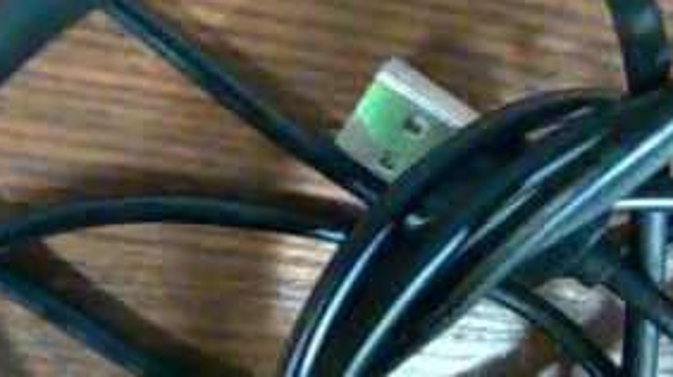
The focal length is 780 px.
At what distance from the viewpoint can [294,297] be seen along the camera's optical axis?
0.096 meters

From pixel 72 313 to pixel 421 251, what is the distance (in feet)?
0.134

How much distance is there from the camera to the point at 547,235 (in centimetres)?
7.9

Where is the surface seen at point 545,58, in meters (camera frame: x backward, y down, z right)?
(-0.097, -0.016, 0.026)

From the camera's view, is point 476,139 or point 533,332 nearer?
point 476,139

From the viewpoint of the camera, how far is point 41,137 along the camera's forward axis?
0.085 meters

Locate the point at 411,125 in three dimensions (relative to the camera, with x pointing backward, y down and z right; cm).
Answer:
(-9.1, -0.7, 0.9)

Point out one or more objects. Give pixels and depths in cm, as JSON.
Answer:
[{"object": "silver plug", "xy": [402, 120], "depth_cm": 9.0}]

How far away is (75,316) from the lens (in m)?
0.089

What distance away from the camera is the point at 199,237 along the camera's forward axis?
92mm

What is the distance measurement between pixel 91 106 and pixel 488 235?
45 millimetres

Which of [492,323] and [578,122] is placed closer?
[578,122]

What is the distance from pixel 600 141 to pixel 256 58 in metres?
0.039

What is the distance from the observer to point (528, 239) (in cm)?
7.9

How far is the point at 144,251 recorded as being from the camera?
90 millimetres

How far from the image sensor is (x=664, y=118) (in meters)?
0.077

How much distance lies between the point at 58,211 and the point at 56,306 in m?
0.012
